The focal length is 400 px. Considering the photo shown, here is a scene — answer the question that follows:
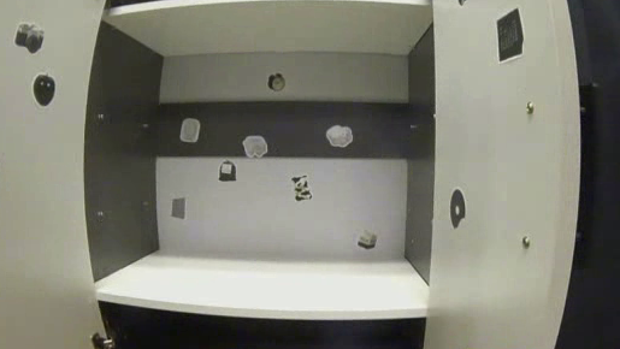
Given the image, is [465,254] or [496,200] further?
[465,254]

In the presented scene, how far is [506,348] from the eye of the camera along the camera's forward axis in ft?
0.803

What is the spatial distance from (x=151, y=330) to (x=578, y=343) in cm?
116.1

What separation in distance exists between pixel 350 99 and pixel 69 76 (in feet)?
1.708

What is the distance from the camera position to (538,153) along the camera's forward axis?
8.75 inches

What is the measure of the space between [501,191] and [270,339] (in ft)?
2.076

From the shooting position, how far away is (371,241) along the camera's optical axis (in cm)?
75.7

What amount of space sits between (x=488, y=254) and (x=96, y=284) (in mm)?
540

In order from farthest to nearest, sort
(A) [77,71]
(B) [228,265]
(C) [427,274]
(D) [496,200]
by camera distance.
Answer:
(B) [228,265], (C) [427,274], (A) [77,71], (D) [496,200]

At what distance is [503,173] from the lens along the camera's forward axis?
0.275 meters

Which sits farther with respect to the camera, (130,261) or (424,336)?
(130,261)

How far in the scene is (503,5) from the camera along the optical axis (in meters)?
0.257

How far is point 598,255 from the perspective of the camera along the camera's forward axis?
84.7 centimetres

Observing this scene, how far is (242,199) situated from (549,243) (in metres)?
0.625

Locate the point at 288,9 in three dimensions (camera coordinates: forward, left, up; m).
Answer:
(0.515, 0.037, 0.275)

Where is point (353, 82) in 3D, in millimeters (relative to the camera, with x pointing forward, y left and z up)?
(748, -84, 211)

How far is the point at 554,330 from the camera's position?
19.7cm

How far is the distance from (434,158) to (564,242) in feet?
1.177

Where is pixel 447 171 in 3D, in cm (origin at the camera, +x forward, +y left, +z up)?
(42.0, -15.7, 0.4)

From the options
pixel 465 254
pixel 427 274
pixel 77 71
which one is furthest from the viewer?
pixel 427 274

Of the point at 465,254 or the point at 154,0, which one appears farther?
the point at 154,0

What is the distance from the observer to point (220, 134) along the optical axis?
0.756 meters

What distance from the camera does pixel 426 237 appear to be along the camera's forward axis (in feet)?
1.888
